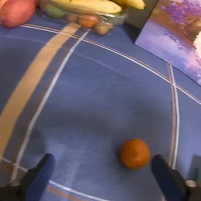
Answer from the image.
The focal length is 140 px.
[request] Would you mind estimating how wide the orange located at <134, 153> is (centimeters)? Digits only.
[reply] 4
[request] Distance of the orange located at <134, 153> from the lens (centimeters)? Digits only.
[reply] 14
